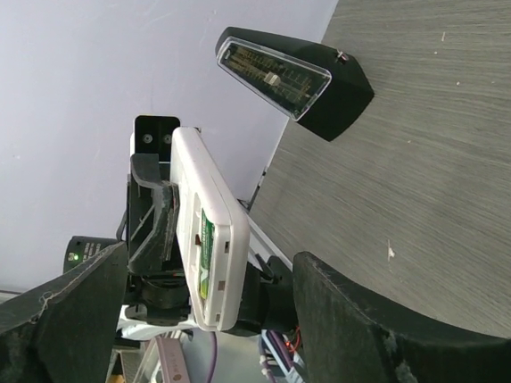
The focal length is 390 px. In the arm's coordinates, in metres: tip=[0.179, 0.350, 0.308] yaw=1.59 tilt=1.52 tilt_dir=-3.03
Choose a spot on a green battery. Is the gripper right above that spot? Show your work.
Green battery: at (207, 227)
Spot straight below the gripper: (208, 256)
Error right in the picture ≈ 0.008 m
Error up in the picture ≈ 0.008 m
Picture right, in the arm's axes = (cos(yaw), sin(yaw)) = (cos(1.59), sin(1.59)) = (-0.019, 1.000)
Picture up, in the arm's axes = (-sin(yaw), cos(yaw)) = (-1.000, -0.019)
Move = error right · picture right + error up · picture up = 0.008 · (-0.019, 1.000) + 0.008 · (-1.000, -0.019) = (-0.008, 0.008) m
Target = tip + move = (0.179, 0.350) + (-0.008, 0.008) = (0.171, 0.358) m
Distance to move = √((-0.008)² + 0.008²) = 0.011 m
Lined up (within 0.02 m)? 0.011 < 0.02, so yes
